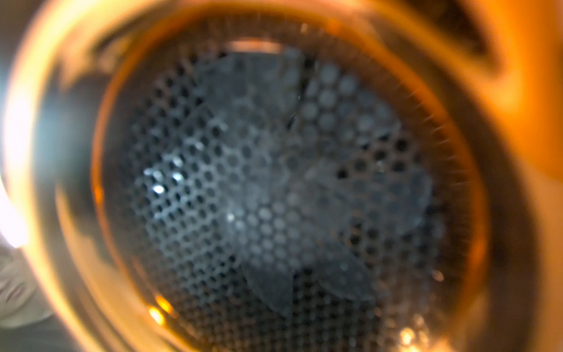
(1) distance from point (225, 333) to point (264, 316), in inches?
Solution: about 0.9 inches
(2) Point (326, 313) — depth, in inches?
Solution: about 2.9 inches
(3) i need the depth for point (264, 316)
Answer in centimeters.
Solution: about 7.8 centimeters
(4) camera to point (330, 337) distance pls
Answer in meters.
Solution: about 0.077 meters
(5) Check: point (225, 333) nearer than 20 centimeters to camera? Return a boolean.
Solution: true
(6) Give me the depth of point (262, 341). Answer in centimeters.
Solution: about 8.0 centimeters
